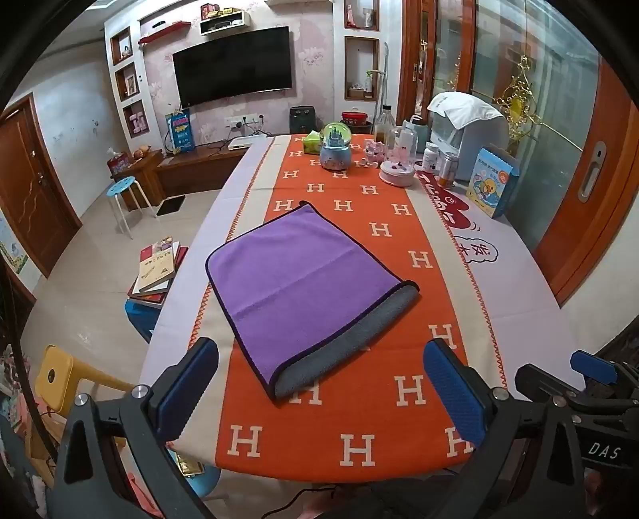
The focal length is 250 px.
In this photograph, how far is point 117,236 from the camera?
1.784m

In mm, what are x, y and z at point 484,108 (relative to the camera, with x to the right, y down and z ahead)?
(508, -495, 495)

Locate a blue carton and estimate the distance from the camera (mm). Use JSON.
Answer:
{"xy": [493, 182], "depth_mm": 526}

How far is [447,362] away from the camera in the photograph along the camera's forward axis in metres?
0.087

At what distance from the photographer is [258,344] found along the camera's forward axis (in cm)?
35.7

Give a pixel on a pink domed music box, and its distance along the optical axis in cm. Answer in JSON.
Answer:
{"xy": [397, 168], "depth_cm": 64.9}

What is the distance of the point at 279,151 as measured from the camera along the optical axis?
86.2cm

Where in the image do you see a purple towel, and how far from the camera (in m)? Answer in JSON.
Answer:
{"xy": [296, 280], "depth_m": 0.439}

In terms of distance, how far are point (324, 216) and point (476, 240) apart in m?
0.386

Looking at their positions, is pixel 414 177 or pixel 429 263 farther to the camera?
pixel 414 177

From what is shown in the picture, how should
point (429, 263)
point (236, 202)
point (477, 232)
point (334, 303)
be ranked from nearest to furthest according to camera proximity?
1. point (334, 303)
2. point (429, 263)
3. point (477, 232)
4. point (236, 202)

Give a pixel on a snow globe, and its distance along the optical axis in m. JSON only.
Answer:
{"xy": [336, 148], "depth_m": 0.681}

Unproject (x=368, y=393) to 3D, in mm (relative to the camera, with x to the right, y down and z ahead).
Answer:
(70, 172, 309)

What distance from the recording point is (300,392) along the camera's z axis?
1.027 feet

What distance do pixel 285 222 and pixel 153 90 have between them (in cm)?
250.1

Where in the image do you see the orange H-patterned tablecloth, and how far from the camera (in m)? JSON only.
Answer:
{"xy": [383, 232], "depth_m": 0.529}

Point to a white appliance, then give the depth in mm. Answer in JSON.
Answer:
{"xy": [471, 132], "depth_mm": 553}

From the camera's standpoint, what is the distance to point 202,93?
1.655 meters

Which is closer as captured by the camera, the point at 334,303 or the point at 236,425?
the point at 236,425

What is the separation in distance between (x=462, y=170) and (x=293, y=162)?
57.4 cm

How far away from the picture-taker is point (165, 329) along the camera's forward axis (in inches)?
14.82

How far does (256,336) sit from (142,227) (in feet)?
7.181

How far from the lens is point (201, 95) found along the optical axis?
1.674 metres
